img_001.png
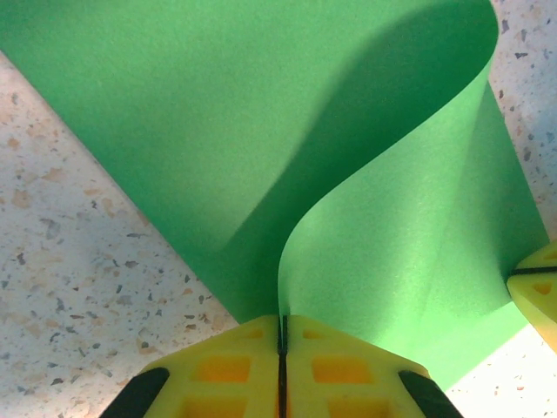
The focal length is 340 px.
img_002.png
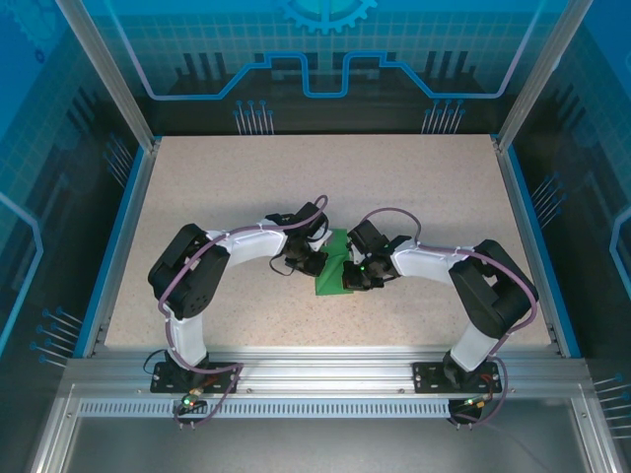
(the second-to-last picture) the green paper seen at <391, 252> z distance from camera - 9.4 centimeters
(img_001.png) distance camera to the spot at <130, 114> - 7.6 centimeters
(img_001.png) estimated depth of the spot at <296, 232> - 8.9 centimeters
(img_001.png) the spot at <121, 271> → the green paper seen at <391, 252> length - 7.1 centimeters
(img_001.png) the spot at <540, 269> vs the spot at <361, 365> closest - the spot at <361, 365>
